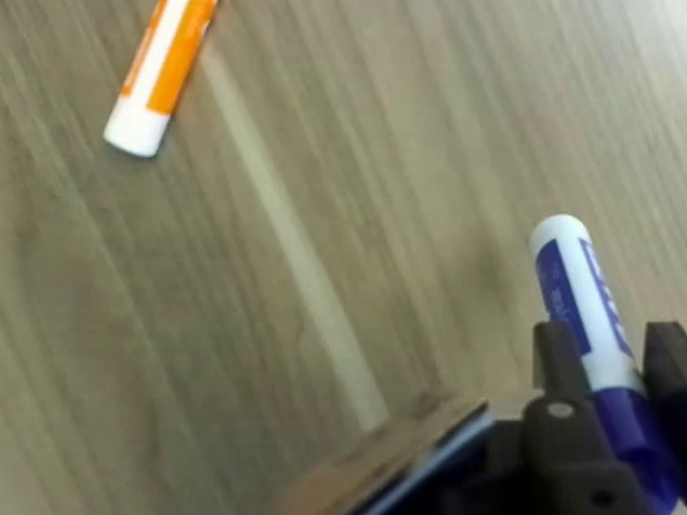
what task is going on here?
Picking up a marker
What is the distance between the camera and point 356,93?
11.8 inches
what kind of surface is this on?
It's a light brown wood-grain surface.
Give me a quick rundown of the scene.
A dark gripper at the lower right has a white and purple-blue marker between its fingers. An orange and white marker lies near the top left on a wood-grain surface. A blurry brown object with a pale edge pokes in at the bottom.
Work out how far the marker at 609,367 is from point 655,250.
5.8 inches
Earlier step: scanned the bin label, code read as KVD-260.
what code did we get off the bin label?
The bin label code was KVD-260.
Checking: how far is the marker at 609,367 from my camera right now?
6.2 inches
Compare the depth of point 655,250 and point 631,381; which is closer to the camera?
point 631,381
